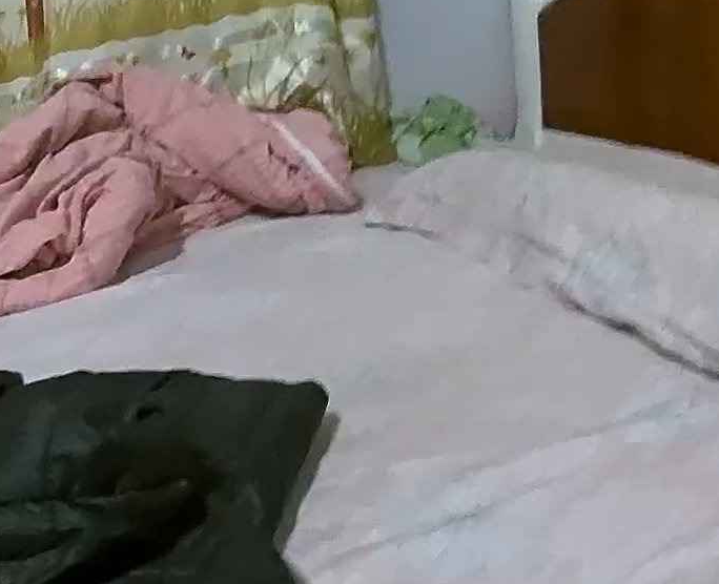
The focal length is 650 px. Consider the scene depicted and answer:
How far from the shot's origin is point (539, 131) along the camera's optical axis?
1.322 m

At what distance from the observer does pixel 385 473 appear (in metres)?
0.317

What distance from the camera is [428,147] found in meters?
1.286

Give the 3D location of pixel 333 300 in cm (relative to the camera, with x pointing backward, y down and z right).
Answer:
(-57.6, 0.8, -2.3)

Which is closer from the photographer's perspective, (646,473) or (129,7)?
(646,473)

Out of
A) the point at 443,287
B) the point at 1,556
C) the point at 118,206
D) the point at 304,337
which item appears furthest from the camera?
the point at 118,206

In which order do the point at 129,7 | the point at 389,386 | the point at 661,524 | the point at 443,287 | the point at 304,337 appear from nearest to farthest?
the point at 661,524 → the point at 389,386 → the point at 304,337 → the point at 443,287 → the point at 129,7

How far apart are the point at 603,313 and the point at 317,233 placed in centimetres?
42.3

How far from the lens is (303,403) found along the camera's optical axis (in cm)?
33.6

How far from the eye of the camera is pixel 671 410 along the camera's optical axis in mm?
355

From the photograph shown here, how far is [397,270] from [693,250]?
302 mm

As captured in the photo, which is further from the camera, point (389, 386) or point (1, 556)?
point (389, 386)

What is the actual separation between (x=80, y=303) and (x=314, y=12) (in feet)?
2.351

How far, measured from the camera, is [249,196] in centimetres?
91.6

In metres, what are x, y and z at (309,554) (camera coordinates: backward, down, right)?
(-0.262, 0.113, -0.021)

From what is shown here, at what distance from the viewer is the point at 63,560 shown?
0.641ft

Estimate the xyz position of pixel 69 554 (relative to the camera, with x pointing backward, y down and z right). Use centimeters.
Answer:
(-19.8, 8.9, -10.3)

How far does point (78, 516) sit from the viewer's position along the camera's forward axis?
0.209 m

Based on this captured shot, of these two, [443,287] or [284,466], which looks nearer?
[284,466]

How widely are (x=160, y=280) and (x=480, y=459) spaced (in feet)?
1.524

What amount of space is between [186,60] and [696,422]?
106.0 centimetres

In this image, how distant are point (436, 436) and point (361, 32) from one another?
1.033 meters

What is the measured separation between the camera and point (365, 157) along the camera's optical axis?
4.101ft
